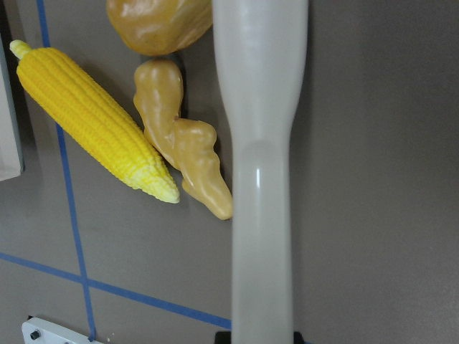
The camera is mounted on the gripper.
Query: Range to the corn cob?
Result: ~26.9 cm
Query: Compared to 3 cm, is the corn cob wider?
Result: yes
